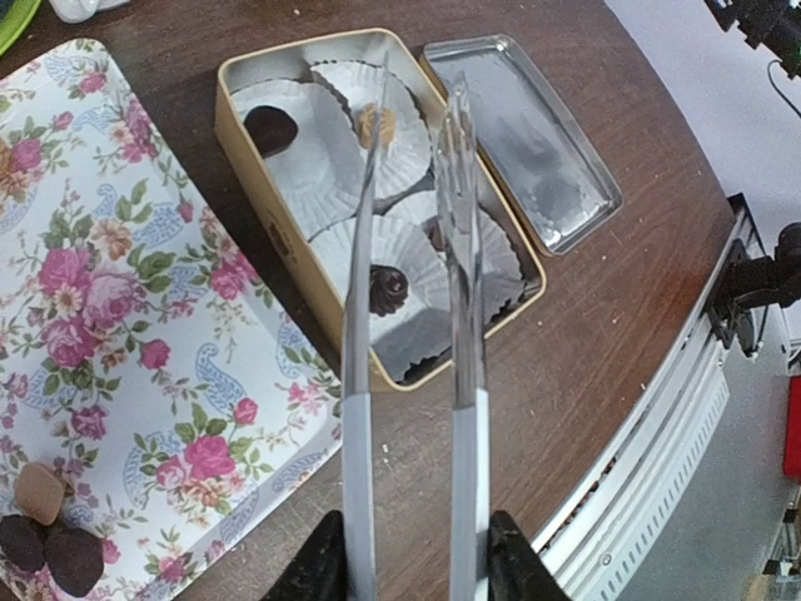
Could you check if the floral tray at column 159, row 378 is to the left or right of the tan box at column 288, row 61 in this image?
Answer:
left
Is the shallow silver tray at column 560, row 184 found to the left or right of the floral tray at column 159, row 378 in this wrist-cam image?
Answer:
right
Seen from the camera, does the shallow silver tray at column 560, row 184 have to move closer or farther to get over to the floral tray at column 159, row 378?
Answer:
closer
